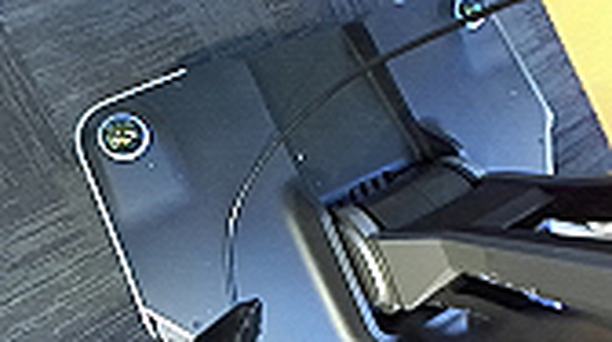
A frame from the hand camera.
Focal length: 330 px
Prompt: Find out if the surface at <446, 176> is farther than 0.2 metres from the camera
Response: Yes.

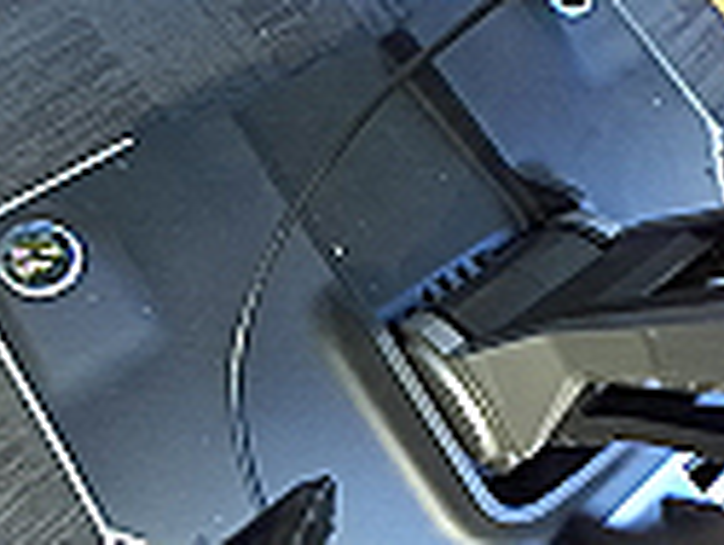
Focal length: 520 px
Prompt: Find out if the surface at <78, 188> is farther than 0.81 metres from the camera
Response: No.

